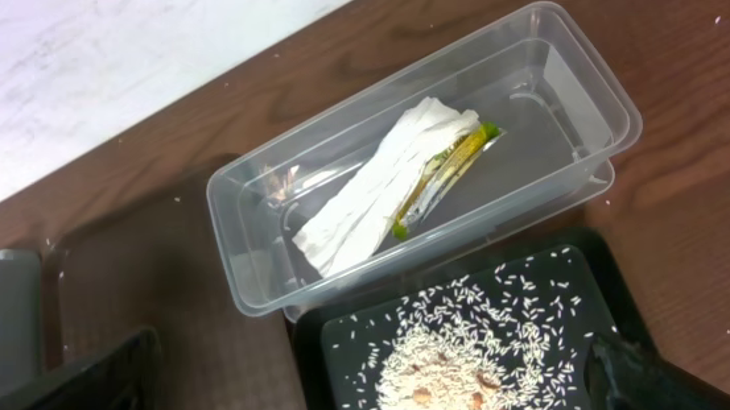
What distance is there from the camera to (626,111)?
0.275m

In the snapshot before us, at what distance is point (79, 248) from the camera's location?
0.529 meters

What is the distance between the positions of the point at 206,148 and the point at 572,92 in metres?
0.394

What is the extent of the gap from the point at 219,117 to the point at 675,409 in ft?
1.719

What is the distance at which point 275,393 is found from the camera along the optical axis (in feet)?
1.333

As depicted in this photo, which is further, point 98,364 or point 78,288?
point 78,288

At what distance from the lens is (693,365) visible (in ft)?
1.038

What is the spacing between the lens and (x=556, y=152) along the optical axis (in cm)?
38.0

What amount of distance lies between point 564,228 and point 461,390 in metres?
0.164

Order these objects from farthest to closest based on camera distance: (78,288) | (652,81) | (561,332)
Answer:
(78,288)
(652,81)
(561,332)

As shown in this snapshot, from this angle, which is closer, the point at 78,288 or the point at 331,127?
the point at 331,127

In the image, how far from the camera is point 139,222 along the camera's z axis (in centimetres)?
51.2

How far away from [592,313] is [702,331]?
7.7 cm

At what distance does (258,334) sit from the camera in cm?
42.8

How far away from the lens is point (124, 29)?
0.436 meters

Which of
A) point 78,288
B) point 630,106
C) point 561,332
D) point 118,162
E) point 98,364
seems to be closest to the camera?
point 98,364

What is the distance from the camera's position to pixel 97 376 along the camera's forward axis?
0.079m

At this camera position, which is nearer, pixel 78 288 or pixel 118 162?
pixel 78 288

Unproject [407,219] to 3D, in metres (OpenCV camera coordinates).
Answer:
(0.038, 0.013, 0.384)

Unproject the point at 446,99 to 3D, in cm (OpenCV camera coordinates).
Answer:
(7.4, -9.5, 38.6)

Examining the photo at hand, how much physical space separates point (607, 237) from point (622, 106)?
5.03 inches

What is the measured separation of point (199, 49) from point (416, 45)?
0.246 m

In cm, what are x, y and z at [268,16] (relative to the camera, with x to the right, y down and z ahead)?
(-10.9, -21.3, 48.4)
